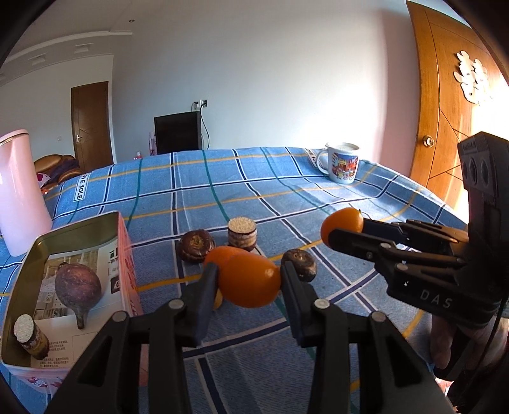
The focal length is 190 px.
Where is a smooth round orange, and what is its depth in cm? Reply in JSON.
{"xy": [251, 280], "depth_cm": 10.4}
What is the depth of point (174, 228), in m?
0.26
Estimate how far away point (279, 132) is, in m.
1.27
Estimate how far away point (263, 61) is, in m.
1.07
